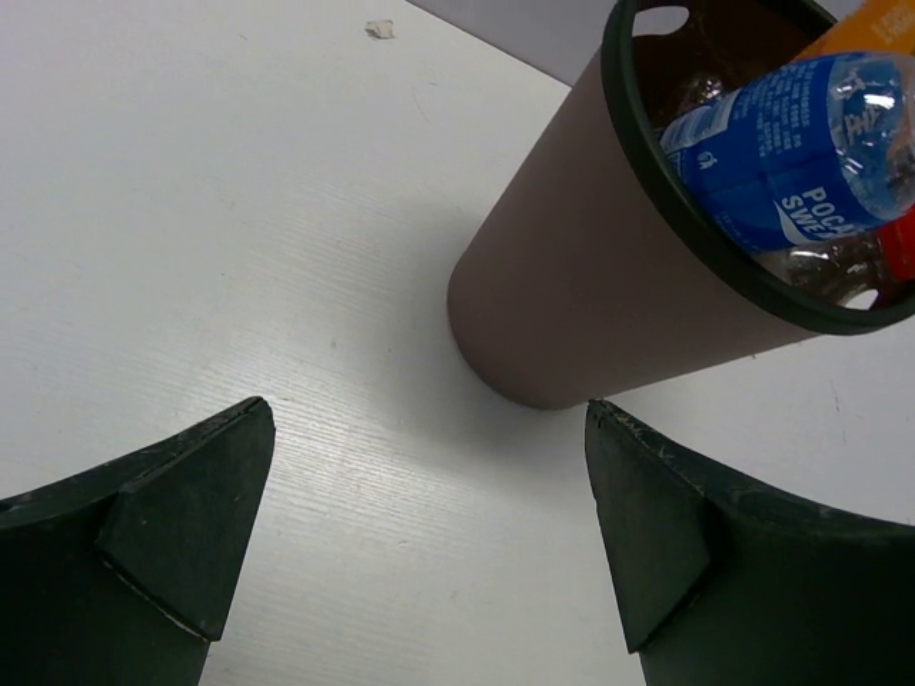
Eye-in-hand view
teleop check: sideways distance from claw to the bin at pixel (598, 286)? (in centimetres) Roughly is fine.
right 8
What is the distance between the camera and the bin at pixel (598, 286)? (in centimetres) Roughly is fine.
27
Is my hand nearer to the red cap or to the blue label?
blue label
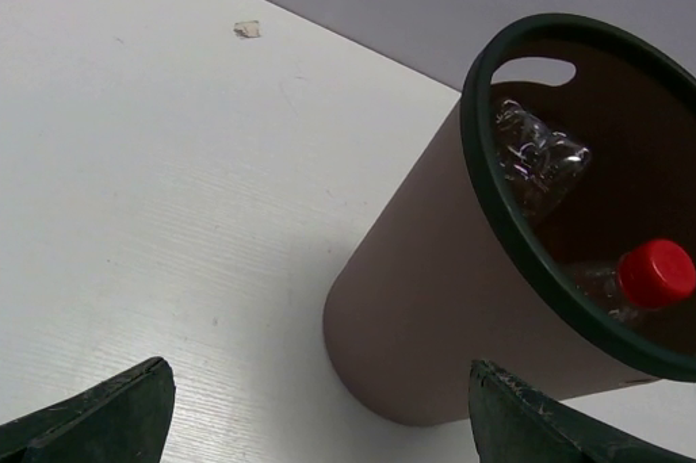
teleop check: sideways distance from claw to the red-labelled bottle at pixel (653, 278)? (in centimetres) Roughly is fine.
right 16
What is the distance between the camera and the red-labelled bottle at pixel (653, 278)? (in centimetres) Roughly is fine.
25
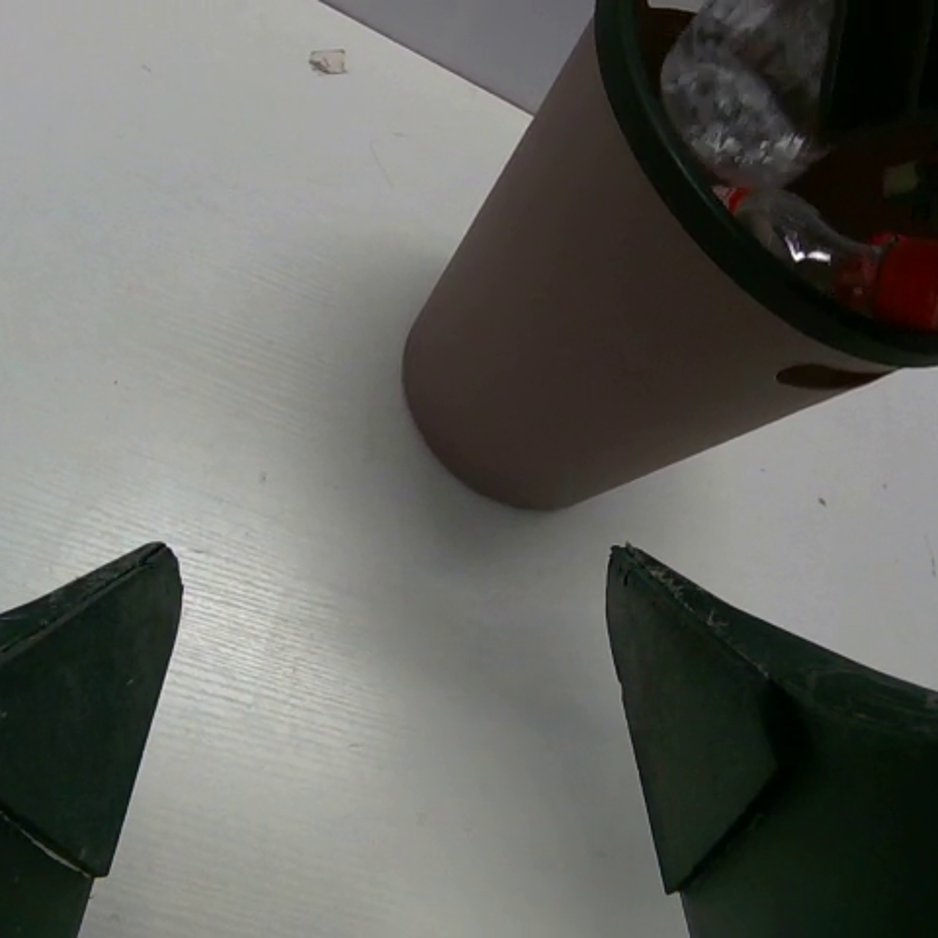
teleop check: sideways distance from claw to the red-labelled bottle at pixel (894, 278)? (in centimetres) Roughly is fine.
right 16
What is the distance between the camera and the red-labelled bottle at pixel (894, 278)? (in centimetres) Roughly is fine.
25
